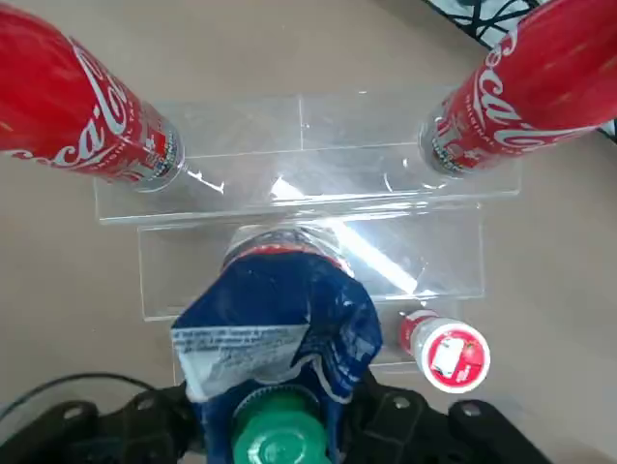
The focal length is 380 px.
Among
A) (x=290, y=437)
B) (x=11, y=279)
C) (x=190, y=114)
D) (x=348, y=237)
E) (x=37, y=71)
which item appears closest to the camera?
(x=290, y=437)

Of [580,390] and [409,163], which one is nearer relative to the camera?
[409,163]

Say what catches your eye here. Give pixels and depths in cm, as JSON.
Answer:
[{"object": "green cap", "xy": [279, 431], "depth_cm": 9.4}]

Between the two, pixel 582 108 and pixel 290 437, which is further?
pixel 582 108

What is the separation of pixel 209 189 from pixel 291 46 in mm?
231

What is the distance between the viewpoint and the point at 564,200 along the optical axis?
0.404 metres

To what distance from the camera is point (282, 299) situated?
3.90 inches

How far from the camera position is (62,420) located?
3.56 inches

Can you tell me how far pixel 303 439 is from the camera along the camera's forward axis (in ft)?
0.313

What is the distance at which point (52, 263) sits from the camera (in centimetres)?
39.8

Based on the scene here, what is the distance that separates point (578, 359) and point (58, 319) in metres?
0.566

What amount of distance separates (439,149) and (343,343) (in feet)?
0.542

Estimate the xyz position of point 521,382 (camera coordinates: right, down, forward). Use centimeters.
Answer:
(23.3, 16.4, 40.3)

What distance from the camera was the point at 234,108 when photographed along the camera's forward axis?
252mm

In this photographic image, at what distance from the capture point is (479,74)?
16.5 cm

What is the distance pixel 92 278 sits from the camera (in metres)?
0.398

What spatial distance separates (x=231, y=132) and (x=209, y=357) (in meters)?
0.186

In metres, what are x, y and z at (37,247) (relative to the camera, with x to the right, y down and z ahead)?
(-0.289, 0.017, 0.397)
